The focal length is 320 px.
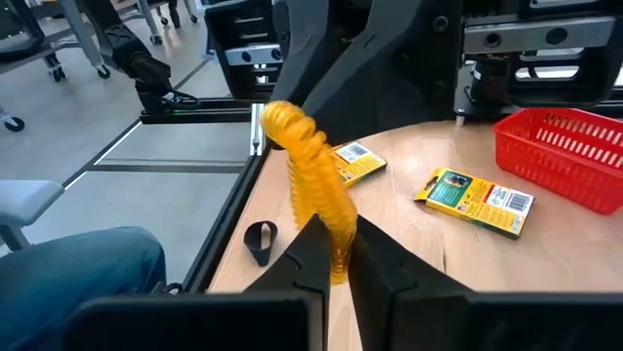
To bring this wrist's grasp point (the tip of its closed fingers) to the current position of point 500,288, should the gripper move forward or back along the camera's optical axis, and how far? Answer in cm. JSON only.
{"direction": "forward", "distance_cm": 17.4}

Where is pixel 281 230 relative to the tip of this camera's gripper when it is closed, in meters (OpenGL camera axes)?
(-0.044, -0.047, -0.259)

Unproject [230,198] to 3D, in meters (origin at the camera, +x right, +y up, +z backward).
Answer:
(-0.106, -0.032, -0.420)

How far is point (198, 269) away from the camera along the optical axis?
0.336 meters

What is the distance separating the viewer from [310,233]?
87 millimetres

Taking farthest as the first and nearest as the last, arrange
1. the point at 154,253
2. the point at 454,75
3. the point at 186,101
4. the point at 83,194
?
the point at 83,194 → the point at 154,253 → the point at 186,101 → the point at 454,75

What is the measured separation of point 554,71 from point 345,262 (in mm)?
124

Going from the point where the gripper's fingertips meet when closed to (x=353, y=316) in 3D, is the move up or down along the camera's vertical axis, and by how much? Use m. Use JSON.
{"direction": "down", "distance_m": 0.107}

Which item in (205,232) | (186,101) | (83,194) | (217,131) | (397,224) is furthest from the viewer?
(217,131)

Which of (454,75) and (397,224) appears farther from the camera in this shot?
(397,224)

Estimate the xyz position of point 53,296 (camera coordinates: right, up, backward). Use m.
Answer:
(-0.504, -0.240, -0.613)

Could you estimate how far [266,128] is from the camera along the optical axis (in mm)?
92

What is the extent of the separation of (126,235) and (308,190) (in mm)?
803

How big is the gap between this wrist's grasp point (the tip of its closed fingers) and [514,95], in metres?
0.099

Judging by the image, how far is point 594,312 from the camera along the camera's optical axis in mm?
34

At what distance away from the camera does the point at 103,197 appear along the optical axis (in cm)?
179.2

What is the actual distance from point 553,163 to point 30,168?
282.0cm

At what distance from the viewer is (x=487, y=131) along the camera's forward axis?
0.485m

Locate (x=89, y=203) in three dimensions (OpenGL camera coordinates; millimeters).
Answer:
(-1240, -163, -1757)

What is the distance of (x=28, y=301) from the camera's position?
59.2 cm

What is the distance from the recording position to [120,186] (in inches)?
73.00

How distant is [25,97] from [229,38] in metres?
4.334

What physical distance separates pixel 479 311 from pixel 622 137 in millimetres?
489

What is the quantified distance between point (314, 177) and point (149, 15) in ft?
16.007

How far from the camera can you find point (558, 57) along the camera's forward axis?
0.131 m

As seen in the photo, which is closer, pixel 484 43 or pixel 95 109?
pixel 484 43

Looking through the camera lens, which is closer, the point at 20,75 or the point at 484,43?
the point at 484,43
